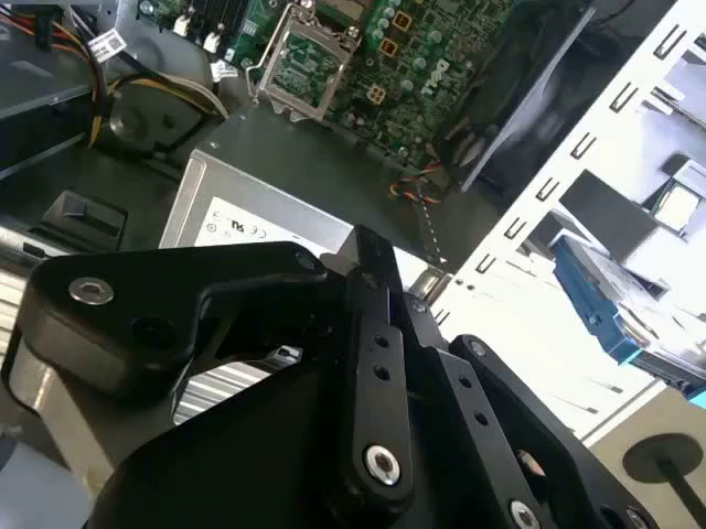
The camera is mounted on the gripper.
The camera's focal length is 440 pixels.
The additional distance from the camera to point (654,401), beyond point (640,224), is 1.445 m.
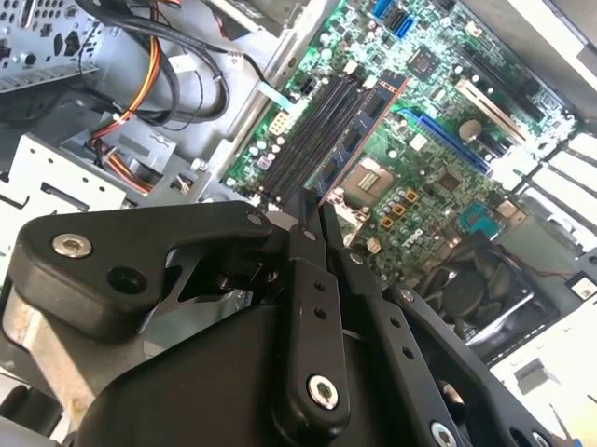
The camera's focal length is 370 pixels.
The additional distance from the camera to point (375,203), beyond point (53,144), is 0.106 m.
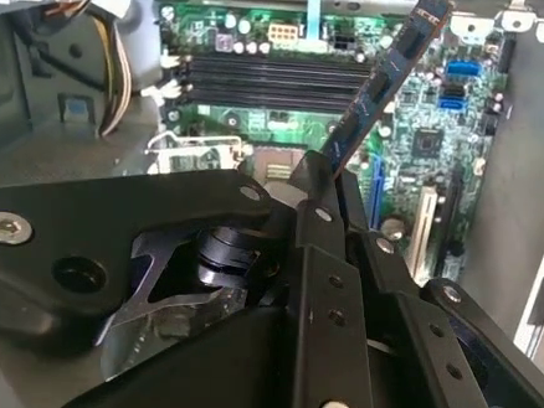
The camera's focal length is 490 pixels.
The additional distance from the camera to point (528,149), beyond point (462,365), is 0.221 m.
